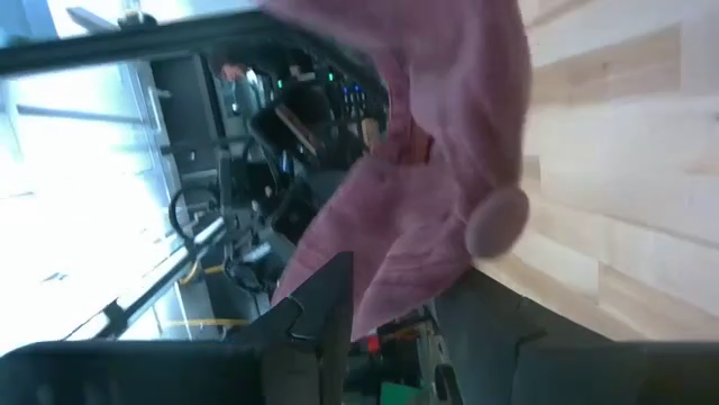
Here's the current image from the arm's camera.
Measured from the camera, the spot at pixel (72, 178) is 118.9 inches away.
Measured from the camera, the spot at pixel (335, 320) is 2.8 inches away.
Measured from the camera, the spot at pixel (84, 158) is 126.6 inches away.
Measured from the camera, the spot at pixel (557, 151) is 13.8 inches away.
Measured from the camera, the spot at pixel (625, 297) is 11.7 inches away.
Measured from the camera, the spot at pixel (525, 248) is 17.6 inches away.
